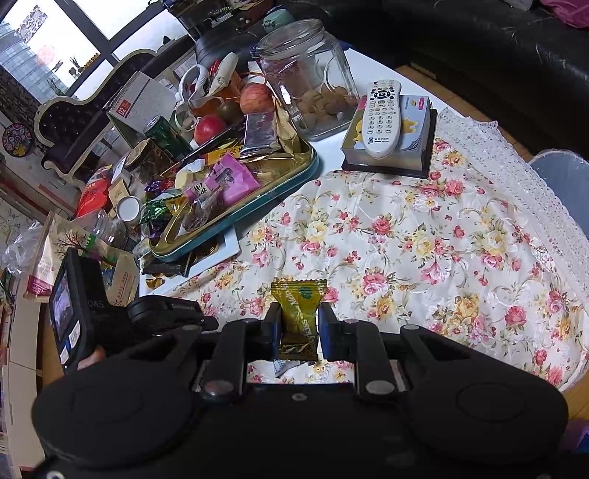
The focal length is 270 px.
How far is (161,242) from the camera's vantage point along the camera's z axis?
377mm

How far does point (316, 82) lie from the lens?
1.190 feet

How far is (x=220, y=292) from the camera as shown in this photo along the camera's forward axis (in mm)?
373

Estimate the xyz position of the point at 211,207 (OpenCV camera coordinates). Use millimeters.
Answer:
(-121, -46, 353)

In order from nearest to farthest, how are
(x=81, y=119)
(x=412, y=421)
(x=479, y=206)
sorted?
1. (x=412, y=421)
2. (x=479, y=206)
3. (x=81, y=119)

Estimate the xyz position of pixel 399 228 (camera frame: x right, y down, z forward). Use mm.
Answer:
(116, -17, 311)

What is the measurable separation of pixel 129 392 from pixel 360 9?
3.527 feet

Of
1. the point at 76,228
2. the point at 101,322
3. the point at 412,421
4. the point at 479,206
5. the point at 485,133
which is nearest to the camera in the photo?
the point at 412,421

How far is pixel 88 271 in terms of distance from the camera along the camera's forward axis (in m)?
0.18

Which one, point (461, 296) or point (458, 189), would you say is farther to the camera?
point (458, 189)

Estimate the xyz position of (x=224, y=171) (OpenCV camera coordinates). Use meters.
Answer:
(-0.113, -0.103, 0.382)

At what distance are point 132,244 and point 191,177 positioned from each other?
0.21 meters

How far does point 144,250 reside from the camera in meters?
0.42

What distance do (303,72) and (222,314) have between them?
0.36 m

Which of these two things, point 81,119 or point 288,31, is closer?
point 288,31

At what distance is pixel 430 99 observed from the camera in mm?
383

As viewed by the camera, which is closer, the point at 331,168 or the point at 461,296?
the point at 461,296

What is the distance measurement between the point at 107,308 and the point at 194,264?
0.752 ft

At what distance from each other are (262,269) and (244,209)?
0.09 metres

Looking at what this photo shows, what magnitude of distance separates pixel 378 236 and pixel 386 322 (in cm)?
10.2

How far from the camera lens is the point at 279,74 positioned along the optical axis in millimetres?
348

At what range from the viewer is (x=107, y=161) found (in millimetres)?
2115

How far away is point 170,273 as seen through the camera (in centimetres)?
41.7
